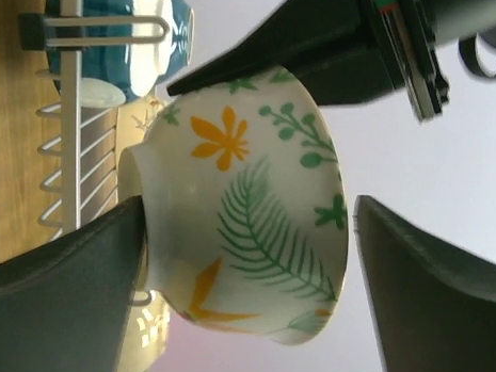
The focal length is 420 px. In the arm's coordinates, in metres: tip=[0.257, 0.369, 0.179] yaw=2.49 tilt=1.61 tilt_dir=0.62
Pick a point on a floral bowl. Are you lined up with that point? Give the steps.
Floral bowl: pixel (234, 168)
Going straight down, the gripper lands: left of the image
Offset right in the image ≈ 0.018 m
Offset up in the image ≈ -0.007 m
Image right, in the arm's axes = (cos(yaw), sin(yaw)) = (cos(2.49), sin(2.49)) = (-0.795, 0.606)
Image up, in the arm's axes = (-sin(yaw), cos(yaw)) = (-0.606, -0.795)
Move = offset right · image right + offset up · image up = 0.018 · (-0.795, 0.606) + (-0.007) · (-0.606, -0.795) = (-0.010, 0.016) m
New position = tip + move = (0.257, 0.369) + (-0.010, 0.016) = (0.247, 0.385) m
Distance to move = √((-0.010)² + 0.016²) = 0.019 m
Lined up (within 0.02 m)? 0.019 < 0.02, so yes
